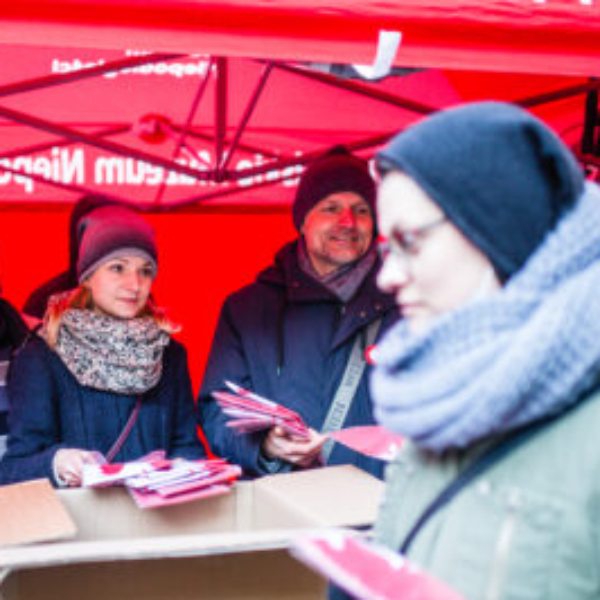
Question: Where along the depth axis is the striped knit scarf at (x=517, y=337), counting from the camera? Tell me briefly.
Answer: Around 1.32 meters.

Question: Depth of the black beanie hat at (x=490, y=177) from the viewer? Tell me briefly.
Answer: The black beanie hat at (x=490, y=177) sits about 1.36 meters away.

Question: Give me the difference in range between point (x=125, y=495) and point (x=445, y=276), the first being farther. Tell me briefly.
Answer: That's about 0.78 meters.

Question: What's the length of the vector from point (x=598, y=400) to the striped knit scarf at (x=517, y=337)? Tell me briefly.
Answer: 0.11 meters or so.

